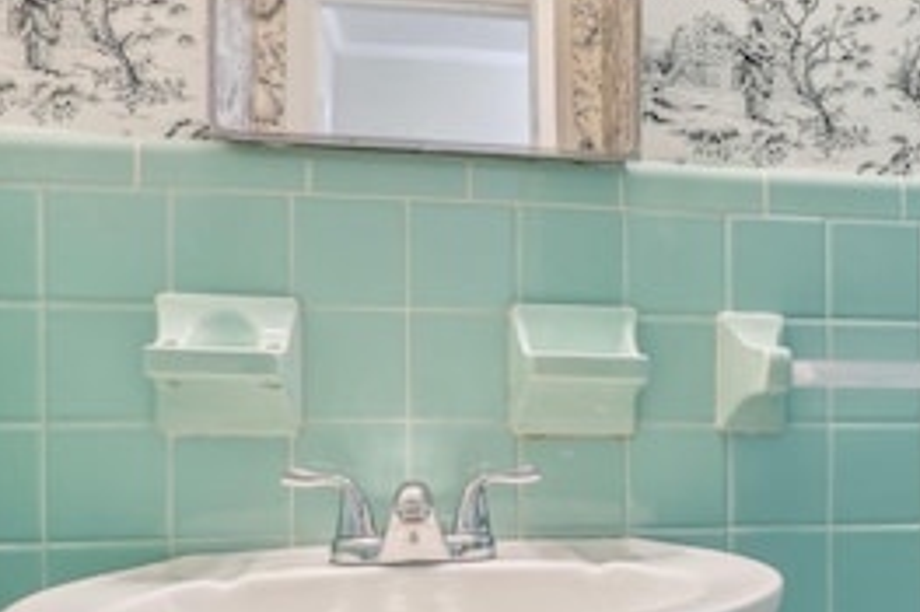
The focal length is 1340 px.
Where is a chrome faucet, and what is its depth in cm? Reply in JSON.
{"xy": [411, 519], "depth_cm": 111.0}
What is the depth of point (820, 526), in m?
1.272
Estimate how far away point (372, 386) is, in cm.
118.7
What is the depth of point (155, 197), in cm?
115.1
